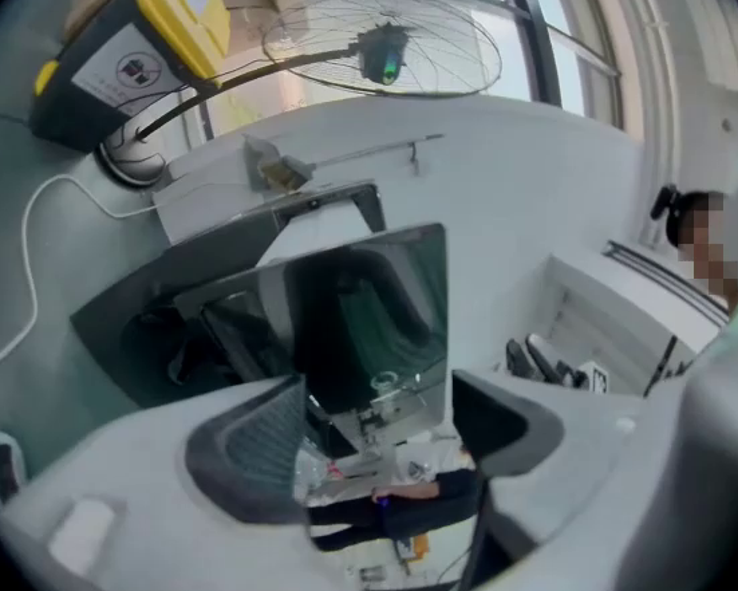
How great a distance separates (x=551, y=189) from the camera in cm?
98.1

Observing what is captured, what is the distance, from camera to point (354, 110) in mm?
646

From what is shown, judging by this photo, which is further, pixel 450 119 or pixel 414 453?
pixel 414 453

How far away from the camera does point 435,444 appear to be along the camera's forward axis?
1.977 metres

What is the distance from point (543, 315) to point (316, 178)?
224.6cm

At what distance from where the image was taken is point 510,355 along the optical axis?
291mm

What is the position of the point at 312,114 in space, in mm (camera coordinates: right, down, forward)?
(-237, -738, 627)

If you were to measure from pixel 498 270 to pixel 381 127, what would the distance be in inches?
46.20

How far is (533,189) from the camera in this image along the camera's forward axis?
968 millimetres

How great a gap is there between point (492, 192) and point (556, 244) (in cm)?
89.2

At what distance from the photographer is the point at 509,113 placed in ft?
2.300

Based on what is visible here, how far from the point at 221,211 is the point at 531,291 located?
87.47 inches

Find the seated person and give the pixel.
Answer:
(391, 507)

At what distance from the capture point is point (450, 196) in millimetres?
938

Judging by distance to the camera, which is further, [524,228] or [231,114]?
[524,228]

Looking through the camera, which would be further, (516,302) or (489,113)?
(516,302)

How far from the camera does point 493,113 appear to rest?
2.307 ft

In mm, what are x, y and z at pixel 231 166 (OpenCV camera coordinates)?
(-577, -519, 642)
